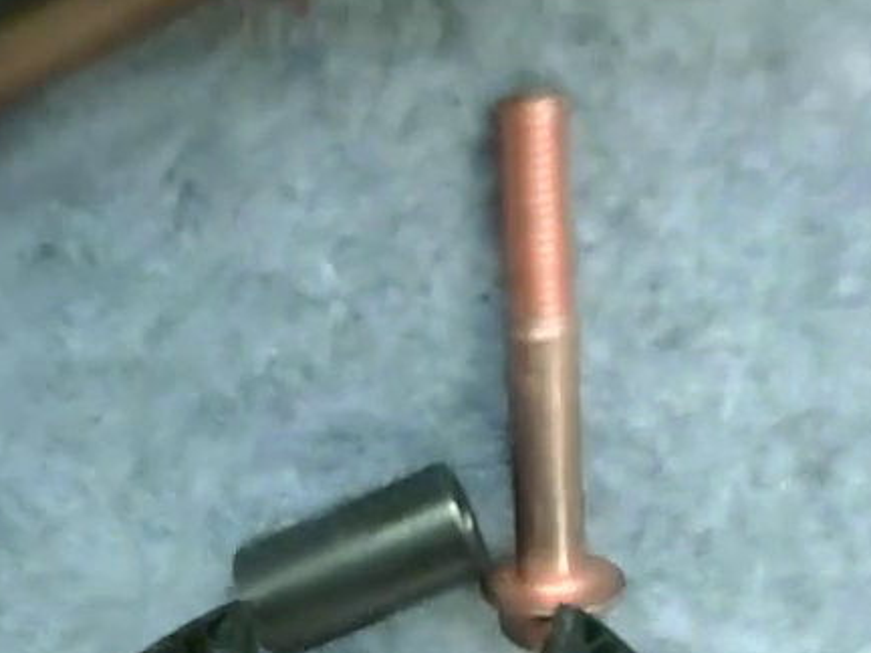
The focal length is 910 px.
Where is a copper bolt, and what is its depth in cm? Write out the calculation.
Position in the image: (553, 573)
Edges: (558, 97), (558, 603)
Apparent size = 603 - 97 = 506 px
Real size ≈ 6.8 cm
Distance from the camera = focal length * real size / apparent size = 910 * 6.8 / 506 = 12.2 cm
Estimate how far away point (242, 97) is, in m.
0.119
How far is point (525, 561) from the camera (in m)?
0.131
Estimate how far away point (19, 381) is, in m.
0.134
